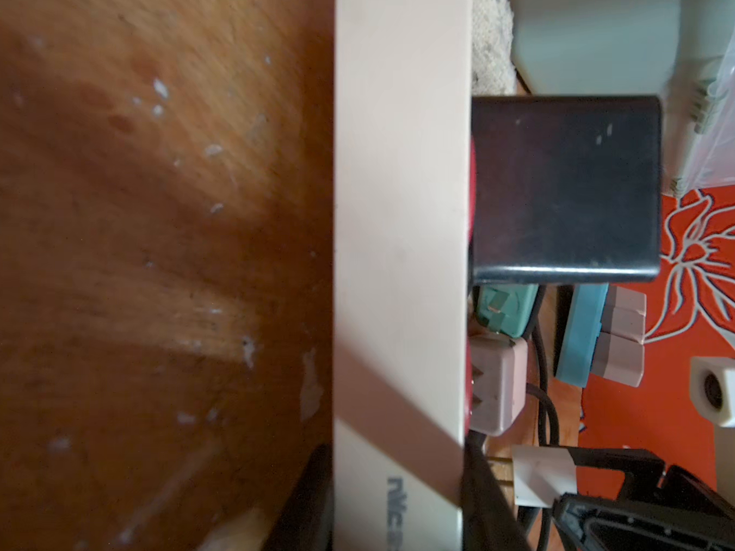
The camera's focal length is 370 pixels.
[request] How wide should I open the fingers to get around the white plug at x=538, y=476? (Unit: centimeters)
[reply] 3.9 centimeters
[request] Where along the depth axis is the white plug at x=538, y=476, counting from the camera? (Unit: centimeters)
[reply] 22.1 centimeters
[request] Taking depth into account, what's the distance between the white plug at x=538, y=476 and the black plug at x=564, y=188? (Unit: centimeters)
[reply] 19.4 centimeters
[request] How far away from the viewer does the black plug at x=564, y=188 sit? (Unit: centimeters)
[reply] 9.6 centimeters
